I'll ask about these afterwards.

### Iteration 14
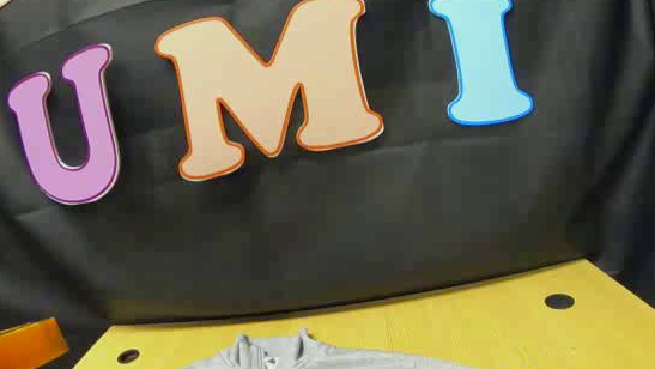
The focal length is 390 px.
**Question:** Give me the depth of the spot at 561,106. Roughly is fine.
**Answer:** roughly 0.64 m

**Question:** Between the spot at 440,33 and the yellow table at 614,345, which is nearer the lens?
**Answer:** the yellow table at 614,345


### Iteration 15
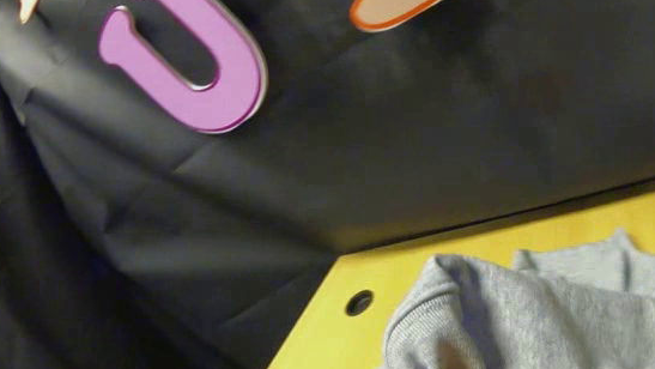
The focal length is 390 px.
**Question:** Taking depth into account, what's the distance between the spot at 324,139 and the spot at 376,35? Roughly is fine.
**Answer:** roughly 0.17 m

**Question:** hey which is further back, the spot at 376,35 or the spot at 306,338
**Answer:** the spot at 306,338


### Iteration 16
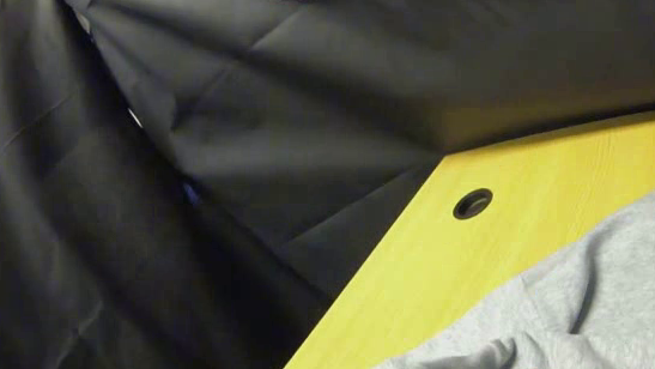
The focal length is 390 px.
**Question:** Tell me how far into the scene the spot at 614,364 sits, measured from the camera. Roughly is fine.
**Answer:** roughly 0.15 m


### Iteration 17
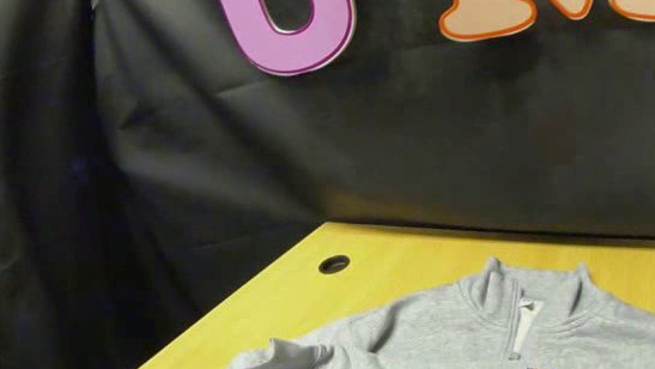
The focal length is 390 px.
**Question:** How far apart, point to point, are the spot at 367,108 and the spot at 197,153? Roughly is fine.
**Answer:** roughly 0.38 m


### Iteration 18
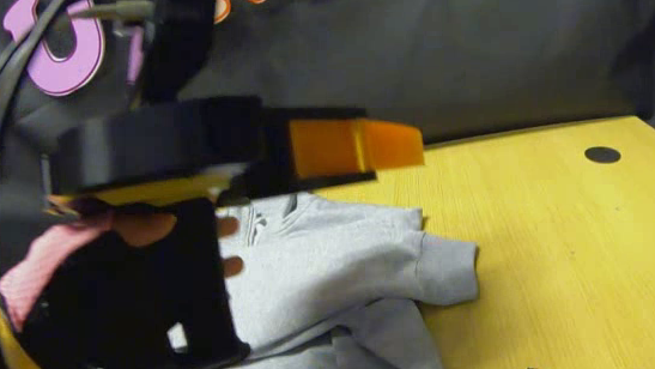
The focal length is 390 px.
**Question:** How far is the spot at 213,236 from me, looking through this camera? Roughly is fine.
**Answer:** roughly 0.15 m

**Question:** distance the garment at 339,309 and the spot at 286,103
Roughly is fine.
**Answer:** roughly 0.41 m

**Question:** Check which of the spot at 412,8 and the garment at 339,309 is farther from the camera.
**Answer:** the spot at 412,8


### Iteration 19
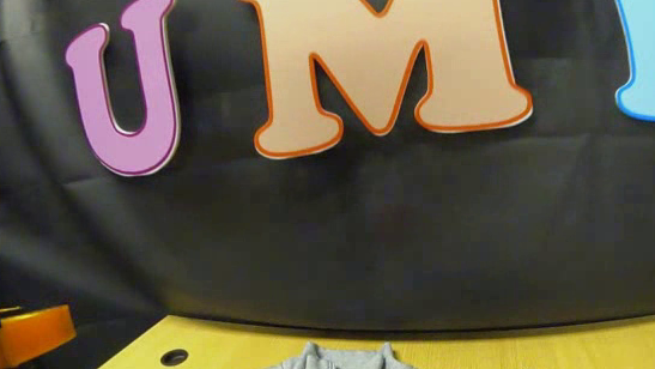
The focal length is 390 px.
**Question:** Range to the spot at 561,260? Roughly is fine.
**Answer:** roughly 0.40 m

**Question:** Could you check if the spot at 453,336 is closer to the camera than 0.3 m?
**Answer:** no

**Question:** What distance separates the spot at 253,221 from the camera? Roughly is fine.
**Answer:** roughly 0.51 m

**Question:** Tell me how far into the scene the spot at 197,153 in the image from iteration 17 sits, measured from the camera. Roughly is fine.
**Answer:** roughly 0.76 m

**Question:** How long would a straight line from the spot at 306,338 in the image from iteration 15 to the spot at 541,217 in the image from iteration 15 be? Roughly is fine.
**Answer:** roughly 0.39 m

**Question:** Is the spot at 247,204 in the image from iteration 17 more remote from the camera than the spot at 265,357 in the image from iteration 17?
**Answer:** yes

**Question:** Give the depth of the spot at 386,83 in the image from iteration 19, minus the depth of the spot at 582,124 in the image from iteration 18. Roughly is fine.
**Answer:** -0.13 m

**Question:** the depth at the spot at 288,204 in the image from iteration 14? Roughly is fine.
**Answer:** roughly 0.67 m

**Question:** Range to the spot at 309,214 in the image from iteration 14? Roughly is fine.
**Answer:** roughly 0.67 m

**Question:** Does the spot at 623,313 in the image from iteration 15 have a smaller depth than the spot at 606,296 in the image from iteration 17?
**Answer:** yes

